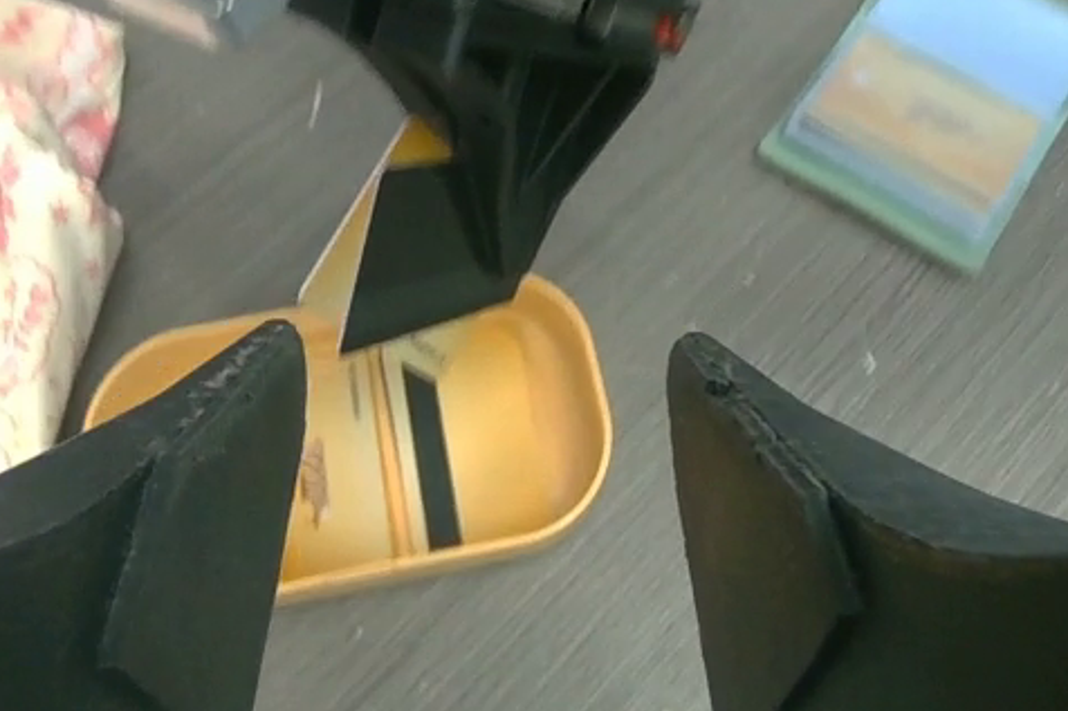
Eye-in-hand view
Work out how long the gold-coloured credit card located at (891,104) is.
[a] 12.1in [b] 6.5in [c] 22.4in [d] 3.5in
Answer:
[d] 3.5in
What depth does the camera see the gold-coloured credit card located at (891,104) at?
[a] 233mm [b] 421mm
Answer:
[b] 421mm
